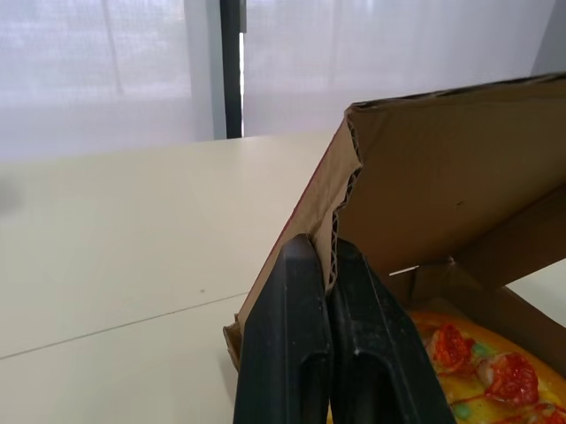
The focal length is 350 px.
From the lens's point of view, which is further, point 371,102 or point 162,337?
point 162,337

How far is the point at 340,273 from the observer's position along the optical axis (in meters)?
0.07

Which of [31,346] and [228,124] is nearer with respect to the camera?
[31,346]

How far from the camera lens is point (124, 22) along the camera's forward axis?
2.049 ft

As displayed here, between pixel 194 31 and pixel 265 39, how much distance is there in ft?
0.48

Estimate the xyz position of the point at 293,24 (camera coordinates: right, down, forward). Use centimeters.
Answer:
(2.1, -39.9, 73.0)

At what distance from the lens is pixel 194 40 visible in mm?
682

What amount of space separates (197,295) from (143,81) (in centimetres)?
55.2

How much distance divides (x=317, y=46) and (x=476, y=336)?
0.70 metres

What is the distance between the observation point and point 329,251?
0.245 ft

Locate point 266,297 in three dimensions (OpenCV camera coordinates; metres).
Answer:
(-0.003, 0.016, 0.068)

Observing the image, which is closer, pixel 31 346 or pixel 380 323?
pixel 380 323

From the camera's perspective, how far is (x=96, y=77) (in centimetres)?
64.2

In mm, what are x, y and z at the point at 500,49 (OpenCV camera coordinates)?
(526, -401, 840)

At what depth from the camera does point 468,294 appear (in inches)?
10.51

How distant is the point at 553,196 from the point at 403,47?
0.71 m

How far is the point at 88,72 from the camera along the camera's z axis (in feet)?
2.08

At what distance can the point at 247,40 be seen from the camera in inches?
28.30

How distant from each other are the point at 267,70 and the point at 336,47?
0.541ft

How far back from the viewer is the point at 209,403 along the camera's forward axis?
0.20m

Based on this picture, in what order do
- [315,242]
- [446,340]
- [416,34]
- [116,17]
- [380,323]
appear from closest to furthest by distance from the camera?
[380,323], [315,242], [446,340], [116,17], [416,34]

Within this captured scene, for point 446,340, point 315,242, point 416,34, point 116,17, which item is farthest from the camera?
point 416,34
